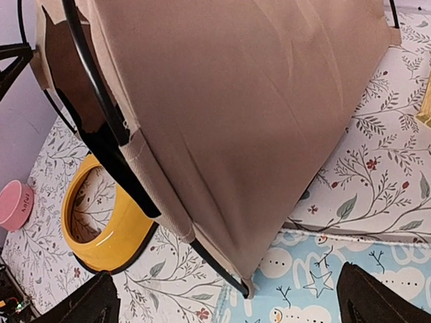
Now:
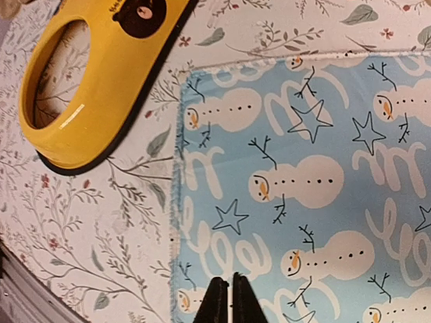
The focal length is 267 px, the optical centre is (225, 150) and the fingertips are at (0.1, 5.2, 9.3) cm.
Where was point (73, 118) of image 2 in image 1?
[104, 241]
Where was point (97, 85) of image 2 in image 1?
[122, 221]
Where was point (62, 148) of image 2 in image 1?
[93, 257]
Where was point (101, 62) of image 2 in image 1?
[125, 208]
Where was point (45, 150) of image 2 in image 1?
[81, 255]
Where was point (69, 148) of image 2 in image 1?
[99, 259]
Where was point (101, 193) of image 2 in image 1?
[118, 291]
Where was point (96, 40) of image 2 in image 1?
[121, 192]
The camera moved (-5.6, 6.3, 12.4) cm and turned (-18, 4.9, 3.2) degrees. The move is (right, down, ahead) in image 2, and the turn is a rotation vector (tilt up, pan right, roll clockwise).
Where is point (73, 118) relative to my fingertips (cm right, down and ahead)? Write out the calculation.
Same point in image 1: (104, 241)
Lens distortion: too large to triangulate
Depth ≈ 21.1 cm
Right of the camera ≈ -13.7 cm
Down from the camera ≈ -2.8 cm
From the fingertips = (right, down, depth) - fingertips = (-13.7, -2.8, 21.1) - (0.1, 5.2, 9.3) = (-13.8, -8.0, 11.8) cm
Between the fingers? no
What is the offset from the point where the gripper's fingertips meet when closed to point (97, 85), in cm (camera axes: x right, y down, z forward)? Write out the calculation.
Same point in image 1: (122, 221)
Lens distortion: too large to triangulate
Depth ≈ 20.9 cm
Right of the camera ≈ -11.2 cm
Down from the camera ≈ -5.7 cm
From the fingertips = (right, down, depth) - fingertips = (-11.2, -5.7, 20.9) - (0.1, 5.2, 9.3) = (-11.3, -10.9, 11.6) cm
Between the fingers? no
